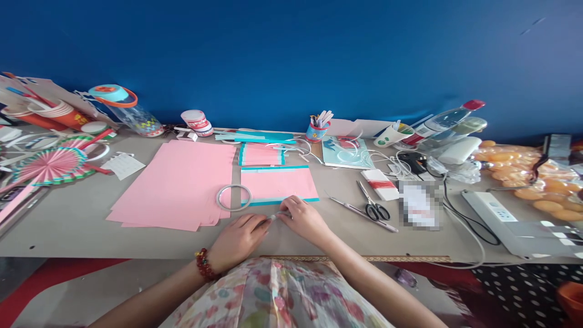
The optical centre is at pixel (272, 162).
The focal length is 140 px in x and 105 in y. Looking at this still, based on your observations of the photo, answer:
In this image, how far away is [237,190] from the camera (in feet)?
1.279

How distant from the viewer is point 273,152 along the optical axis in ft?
1.554

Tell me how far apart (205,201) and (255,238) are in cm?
17.5

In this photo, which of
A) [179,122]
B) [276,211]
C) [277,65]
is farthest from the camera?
[179,122]

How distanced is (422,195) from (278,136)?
0.503 meters

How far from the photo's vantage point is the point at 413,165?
46.4 cm

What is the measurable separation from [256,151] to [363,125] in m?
0.405

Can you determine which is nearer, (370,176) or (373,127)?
(370,176)

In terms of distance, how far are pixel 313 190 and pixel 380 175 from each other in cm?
22.7

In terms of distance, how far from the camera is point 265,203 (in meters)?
0.372

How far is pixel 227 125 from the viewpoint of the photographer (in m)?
0.515

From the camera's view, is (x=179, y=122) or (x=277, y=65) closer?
(x=277, y=65)

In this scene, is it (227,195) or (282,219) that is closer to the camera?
(282,219)

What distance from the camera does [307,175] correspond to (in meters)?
0.438

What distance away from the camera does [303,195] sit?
39.5 centimetres

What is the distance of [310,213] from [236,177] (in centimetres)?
23.2

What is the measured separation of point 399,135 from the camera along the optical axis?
1.521 ft

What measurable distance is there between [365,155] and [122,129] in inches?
33.55

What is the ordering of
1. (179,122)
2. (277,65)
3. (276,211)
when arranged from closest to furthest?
(276,211)
(277,65)
(179,122)

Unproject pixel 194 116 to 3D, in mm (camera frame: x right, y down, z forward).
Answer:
(-228, -179, 419)

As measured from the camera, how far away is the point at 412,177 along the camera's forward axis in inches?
18.16

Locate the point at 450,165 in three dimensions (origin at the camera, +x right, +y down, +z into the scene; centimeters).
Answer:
(60.2, 1.5, 48.0)

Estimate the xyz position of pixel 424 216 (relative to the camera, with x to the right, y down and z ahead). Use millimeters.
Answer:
(456, 215, 424)
